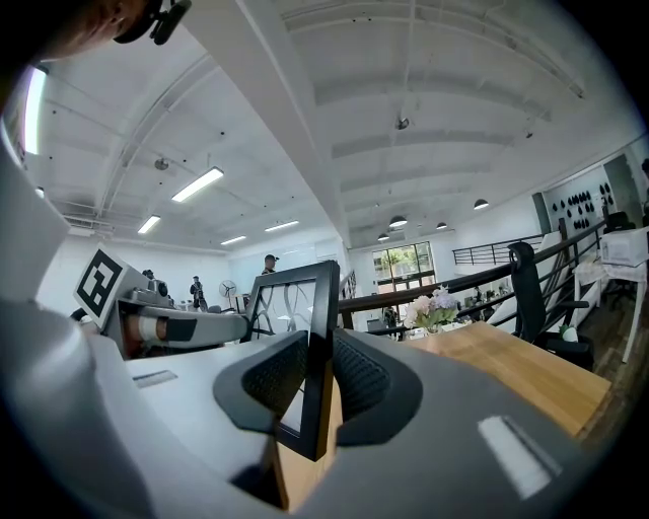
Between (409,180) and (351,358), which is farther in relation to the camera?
(409,180)

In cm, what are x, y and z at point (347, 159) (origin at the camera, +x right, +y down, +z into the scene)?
(56.6, -223.3, 315.6)

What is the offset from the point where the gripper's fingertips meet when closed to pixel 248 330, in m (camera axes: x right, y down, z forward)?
(-0.074, 0.028, 0.042)

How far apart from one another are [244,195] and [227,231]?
246.7 centimetres

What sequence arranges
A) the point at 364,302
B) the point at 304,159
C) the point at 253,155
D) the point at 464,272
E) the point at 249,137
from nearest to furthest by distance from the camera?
the point at 364,302
the point at 304,159
the point at 249,137
the point at 253,155
the point at 464,272

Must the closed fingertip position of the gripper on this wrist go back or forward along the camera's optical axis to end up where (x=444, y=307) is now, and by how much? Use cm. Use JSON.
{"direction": "forward", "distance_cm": 36.8}

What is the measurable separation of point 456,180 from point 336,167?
14.716 ft

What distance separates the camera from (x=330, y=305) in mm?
116

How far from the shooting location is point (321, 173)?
145.9 cm

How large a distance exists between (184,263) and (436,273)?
10.351 metres

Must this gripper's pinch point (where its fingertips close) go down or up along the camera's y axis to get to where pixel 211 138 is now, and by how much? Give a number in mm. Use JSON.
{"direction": "up", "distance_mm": 2065}

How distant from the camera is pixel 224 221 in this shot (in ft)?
16.236

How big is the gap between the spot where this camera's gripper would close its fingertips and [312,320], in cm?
0.9

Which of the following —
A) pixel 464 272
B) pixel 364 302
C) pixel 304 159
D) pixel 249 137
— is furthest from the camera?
pixel 464 272

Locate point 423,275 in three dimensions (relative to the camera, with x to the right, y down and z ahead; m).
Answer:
(4.761, 0.877, 6.463)

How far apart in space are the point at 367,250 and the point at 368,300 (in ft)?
20.825

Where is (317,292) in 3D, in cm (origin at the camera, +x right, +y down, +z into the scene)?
(-0.4, 3.0, 12.5)

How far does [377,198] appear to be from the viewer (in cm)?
500.4

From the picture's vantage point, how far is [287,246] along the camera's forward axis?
580.0 cm

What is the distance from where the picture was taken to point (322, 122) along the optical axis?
2.135 m

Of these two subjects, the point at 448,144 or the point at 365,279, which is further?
the point at 365,279

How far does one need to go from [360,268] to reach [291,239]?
11.169 ft

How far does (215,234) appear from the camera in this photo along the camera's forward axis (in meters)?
5.511

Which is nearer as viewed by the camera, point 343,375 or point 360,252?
point 343,375

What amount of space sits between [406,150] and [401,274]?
5270 mm

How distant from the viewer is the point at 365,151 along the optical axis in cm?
295.0

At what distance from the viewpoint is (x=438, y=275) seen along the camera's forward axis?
6.023 metres
